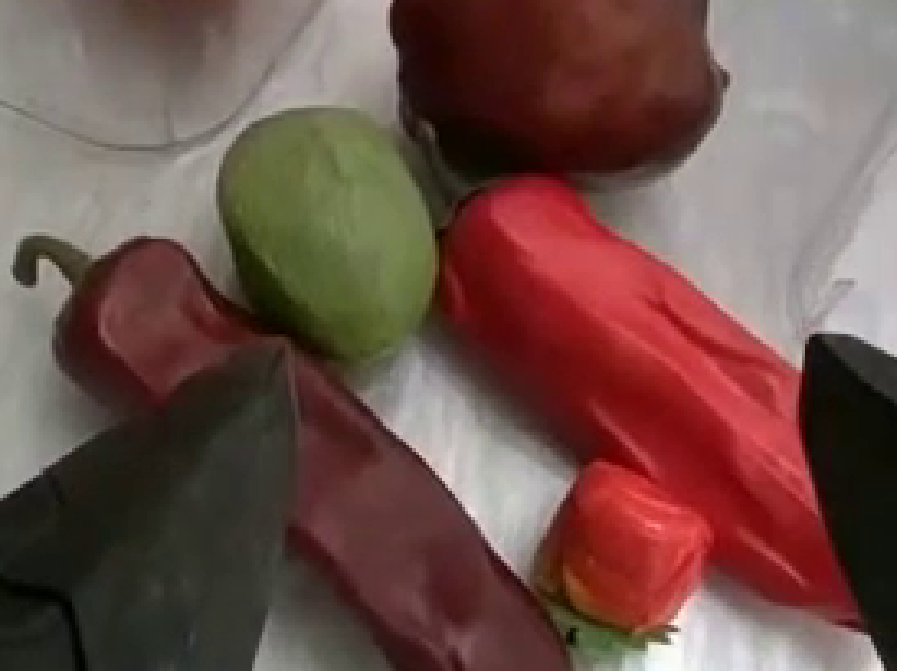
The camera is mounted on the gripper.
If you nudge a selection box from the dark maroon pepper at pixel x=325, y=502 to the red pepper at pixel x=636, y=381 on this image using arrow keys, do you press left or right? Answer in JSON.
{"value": "right"}

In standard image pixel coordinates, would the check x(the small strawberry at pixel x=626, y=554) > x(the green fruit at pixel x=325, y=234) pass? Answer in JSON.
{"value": "yes"}

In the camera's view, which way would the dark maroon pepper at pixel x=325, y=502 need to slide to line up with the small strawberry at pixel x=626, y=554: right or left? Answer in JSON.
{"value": "right"}

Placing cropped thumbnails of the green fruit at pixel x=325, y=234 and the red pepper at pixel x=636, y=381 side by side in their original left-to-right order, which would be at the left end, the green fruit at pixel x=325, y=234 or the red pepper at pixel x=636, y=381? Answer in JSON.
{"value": "the green fruit"}

